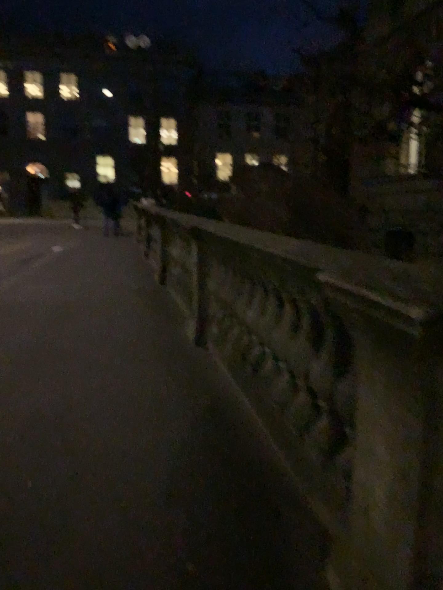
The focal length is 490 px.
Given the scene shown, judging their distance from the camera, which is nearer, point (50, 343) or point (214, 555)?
point (214, 555)

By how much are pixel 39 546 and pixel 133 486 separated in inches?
19.3

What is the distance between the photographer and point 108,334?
4.81 m

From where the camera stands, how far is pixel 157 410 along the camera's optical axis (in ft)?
10.2

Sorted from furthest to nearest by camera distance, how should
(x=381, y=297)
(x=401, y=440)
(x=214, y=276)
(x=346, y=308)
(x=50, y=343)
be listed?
1. (x=50, y=343)
2. (x=214, y=276)
3. (x=346, y=308)
4. (x=401, y=440)
5. (x=381, y=297)

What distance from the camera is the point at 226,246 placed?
360 centimetres

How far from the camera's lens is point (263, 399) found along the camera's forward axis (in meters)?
2.92

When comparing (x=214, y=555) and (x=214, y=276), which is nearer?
(x=214, y=555)

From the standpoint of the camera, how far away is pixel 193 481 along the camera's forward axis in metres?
2.31

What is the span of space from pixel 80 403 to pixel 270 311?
1.38 meters

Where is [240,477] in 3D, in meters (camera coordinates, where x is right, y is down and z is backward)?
(0.09, 0.90, -2.35)

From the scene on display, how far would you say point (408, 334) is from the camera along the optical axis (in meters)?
1.15

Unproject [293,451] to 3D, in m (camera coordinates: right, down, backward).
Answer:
(0.35, 0.78, -2.38)

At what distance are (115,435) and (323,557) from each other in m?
1.37

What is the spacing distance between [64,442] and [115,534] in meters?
0.87

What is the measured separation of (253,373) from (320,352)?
3.17 ft

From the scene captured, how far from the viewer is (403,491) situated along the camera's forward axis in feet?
4.25

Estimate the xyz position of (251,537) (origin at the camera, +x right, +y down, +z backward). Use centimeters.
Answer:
(12, 97, -193)

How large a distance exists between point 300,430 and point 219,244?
179 cm

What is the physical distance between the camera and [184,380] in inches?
142

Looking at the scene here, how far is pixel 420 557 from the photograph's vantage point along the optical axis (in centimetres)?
125

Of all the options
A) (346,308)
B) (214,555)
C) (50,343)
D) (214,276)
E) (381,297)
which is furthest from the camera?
(50,343)
